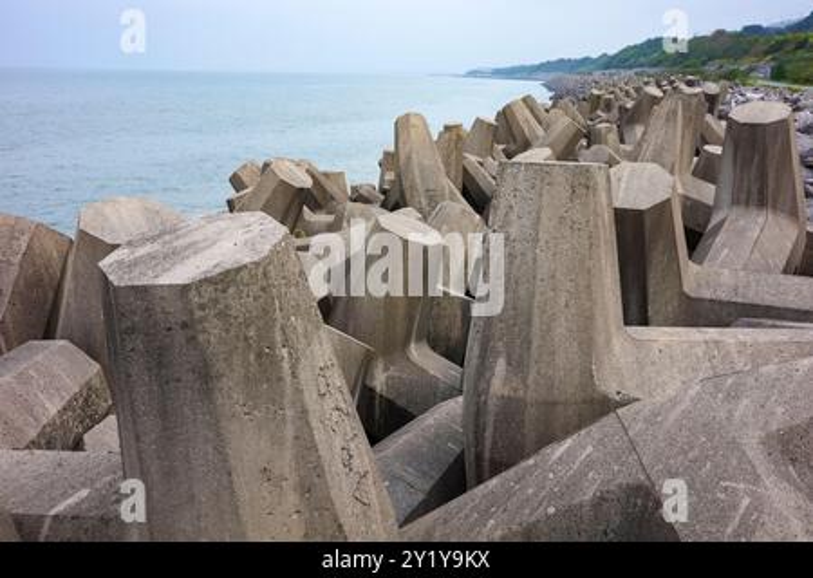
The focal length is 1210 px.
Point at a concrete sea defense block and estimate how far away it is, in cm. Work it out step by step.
Pixel: (235, 389)
Edge pixels: (167, 233), (300, 537)
Size in the image = √((300 - 167)² + (537 - 233)²) = 332 px
True size ≈ 115.0 cm
Depth = focal length × true size / size in the image = 1210 × 115.0 / 332 = 419.1 cm
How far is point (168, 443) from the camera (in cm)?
417.5
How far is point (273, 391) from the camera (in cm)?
419.3
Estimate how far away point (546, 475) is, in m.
4.903
